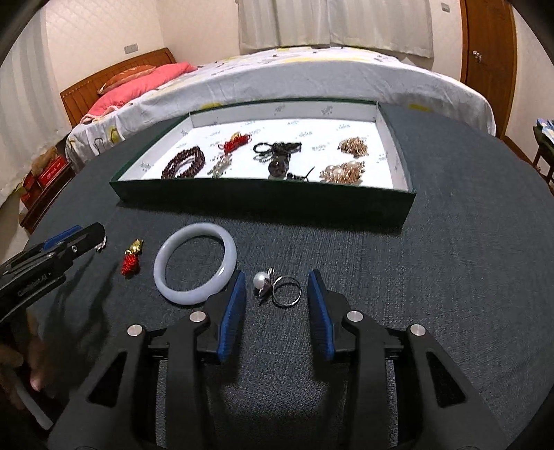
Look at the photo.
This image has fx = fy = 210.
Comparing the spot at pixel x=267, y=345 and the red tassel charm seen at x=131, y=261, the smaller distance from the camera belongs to the spot at pixel x=267, y=345.
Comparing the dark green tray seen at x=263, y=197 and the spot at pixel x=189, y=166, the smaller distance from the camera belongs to the dark green tray seen at x=263, y=197.
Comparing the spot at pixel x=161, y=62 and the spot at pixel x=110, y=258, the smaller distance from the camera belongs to the spot at pixel x=110, y=258.
